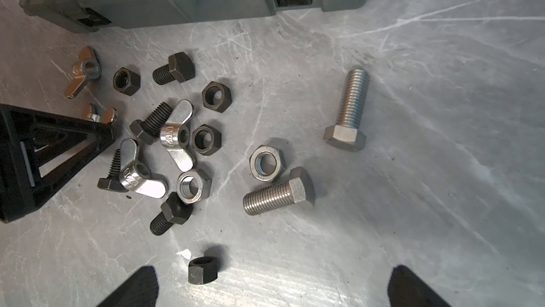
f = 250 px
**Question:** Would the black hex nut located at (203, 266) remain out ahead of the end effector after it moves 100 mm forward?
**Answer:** nope

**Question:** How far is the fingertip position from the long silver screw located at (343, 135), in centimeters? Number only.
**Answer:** 9.2

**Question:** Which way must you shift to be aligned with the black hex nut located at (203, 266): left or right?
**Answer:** left

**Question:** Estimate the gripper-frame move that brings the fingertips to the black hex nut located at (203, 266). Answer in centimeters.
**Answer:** left: 4.7, down: 6.8, forward: 5.8

